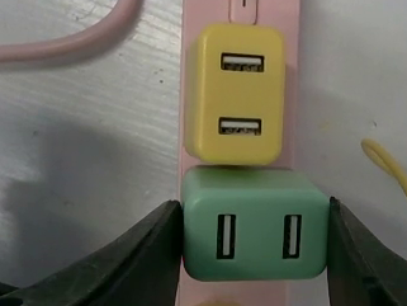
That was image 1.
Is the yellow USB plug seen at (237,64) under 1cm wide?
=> no
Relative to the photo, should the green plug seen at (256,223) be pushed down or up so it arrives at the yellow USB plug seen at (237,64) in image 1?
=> up
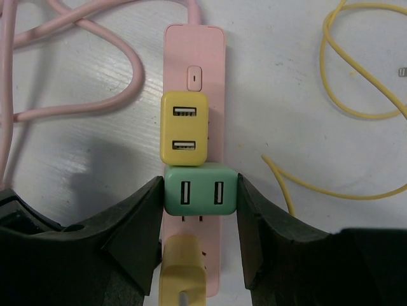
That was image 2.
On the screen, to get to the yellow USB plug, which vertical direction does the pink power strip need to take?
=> down
